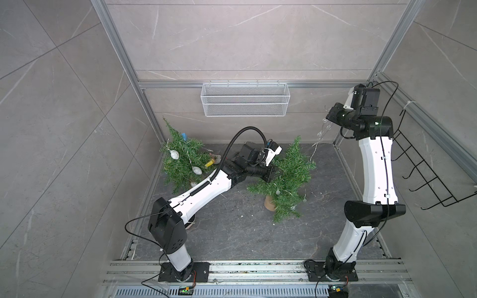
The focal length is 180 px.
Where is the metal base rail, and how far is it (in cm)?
(392, 272), 76.8 cm
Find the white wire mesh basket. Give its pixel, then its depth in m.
(221, 103), 0.899 m
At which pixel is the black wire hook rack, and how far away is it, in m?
(417, 164), 0.696 m
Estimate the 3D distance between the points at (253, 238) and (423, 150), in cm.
77.2
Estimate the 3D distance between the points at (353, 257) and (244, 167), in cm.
48.8
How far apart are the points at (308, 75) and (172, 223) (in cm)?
90.9
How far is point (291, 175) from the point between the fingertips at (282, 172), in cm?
4.1
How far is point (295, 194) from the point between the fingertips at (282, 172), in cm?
9.8
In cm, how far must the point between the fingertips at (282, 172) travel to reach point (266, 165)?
10.4
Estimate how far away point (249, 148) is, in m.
0.582
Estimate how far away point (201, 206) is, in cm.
50.8
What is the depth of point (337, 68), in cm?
89.6
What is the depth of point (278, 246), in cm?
81.9
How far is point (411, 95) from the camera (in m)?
0.739
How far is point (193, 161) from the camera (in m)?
0.798
